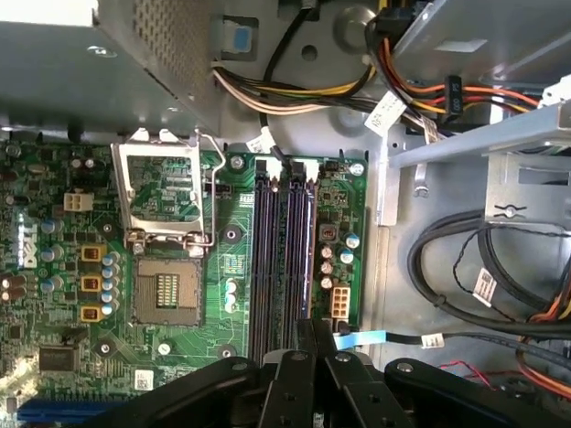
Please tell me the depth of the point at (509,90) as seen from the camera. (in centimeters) 20.5
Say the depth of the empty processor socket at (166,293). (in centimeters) 22.0
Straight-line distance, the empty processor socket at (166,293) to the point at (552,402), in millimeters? 246
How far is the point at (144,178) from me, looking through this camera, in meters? 0.216
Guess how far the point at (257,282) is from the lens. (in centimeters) 21.6
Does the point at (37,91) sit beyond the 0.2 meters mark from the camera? No
